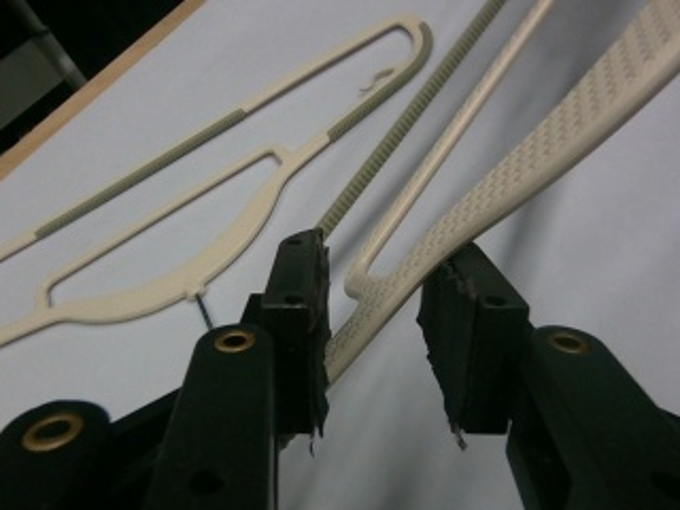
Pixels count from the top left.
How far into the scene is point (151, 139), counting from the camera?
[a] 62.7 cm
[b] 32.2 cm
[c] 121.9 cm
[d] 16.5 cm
[b]
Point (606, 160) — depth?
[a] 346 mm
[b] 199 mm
[b]
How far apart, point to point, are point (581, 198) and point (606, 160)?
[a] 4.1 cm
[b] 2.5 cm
[b]
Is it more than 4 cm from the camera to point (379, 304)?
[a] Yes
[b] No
[a]
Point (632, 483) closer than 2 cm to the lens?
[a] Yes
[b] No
[b]
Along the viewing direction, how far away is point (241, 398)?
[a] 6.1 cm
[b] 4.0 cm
[a]
